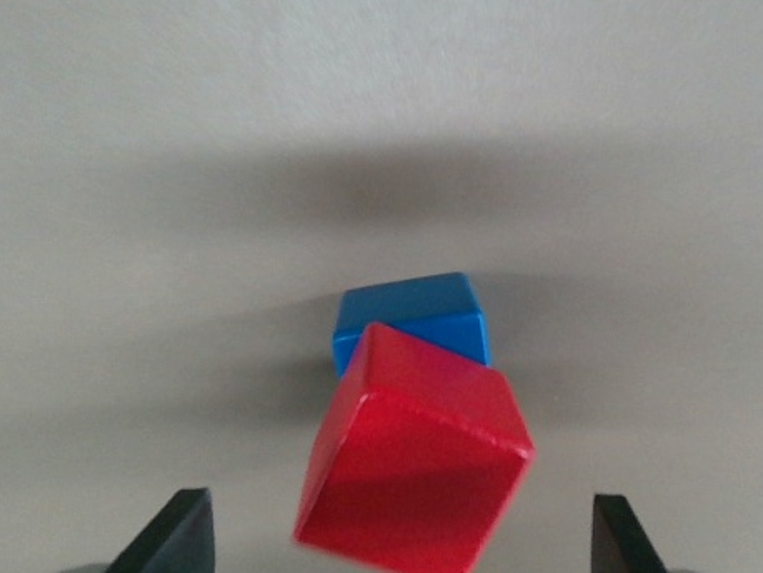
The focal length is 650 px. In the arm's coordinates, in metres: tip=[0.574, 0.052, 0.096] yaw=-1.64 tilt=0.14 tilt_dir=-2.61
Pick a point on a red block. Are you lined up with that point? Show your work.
Red block: at (412, 457)
Where the gripper would land: (407, 498)
Error right in the picture ~ 0.001 m
Error up in the picture ~ 0.011 m
Picture right, in the arm's axes = (cos(yaw), sin(yaw)) = (cos(-1.64), sin(-1.64)) = (-0.069, -0.998)
Picture up, in the arm's axes = (-sin(yaw), cos(yaw)) = (0.998, -0.069)
Move = error right * picture right + error up * picture up = 0.001 * (-0.069, -0.998) + 0.011 * (0.998, -0.069) = (0.011, -0.002) m
New position = tip + move = (0.574, 0.052) + (0.011, -0.002) = (0.585, 0.050) m
Length of the move = sqrt(0.011**2 + (-0.002)**2) = 0.011 m
Lined up (within 0.02 m)? 0.011 < 0.02, so yes
